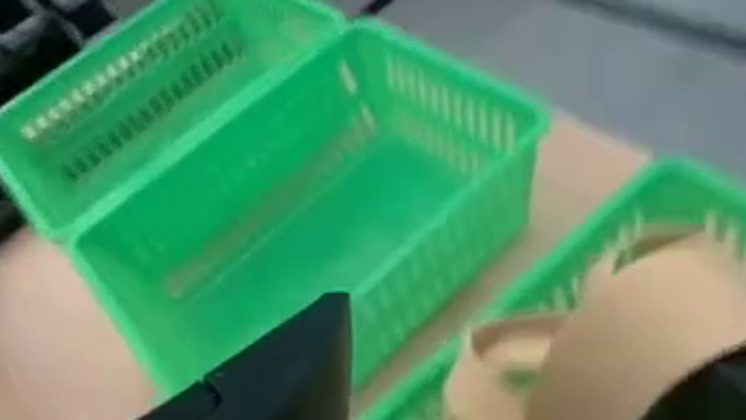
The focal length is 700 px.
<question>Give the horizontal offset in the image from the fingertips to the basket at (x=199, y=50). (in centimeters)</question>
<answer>Left: 12.8 centimeters.</answer>
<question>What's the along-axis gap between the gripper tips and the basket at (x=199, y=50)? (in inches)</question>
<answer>11.0 inches.</answer>
